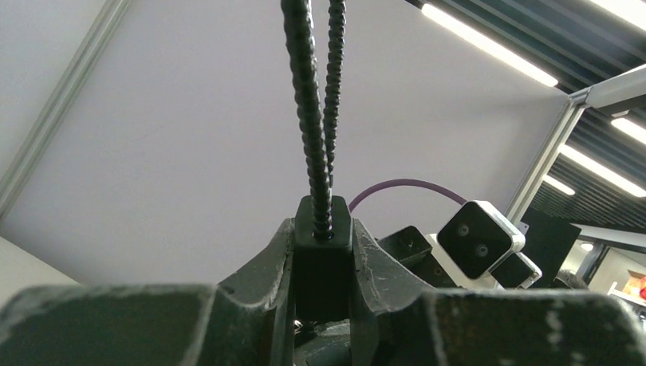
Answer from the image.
Of pixel <61, 299> and pixel <191, 122>, the more remote from the camera is pixel <191, 122>.
Measured point to point, pixel <323, 279> and pixel <191, 122> are 78.5 cm apart.
Pixel <324, 271> has a depth from the camera of 10.6 cm.
The camera depth at pixel <323, 279> is 10.7 cm.
Depth-wise, of pixel <451, 94> and pixel <594, 57>, the nearer is pixel <451, 94>.
The distance separating pixel <267, 149> and pixel <451, 94> is roughly 44.1 cm.
